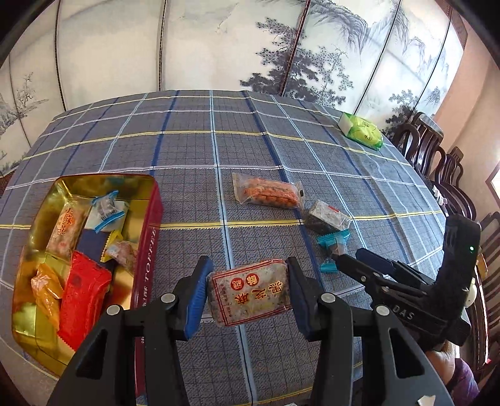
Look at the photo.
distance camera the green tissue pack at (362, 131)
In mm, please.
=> 454mm
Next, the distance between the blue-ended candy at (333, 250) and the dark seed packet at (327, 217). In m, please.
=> 0.046m
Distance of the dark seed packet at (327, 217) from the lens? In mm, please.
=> 241mm
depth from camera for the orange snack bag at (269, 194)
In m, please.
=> 0.252m
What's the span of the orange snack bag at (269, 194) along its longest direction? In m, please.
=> 0.098m
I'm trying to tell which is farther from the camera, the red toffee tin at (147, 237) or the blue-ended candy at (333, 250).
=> The blue-ended candy
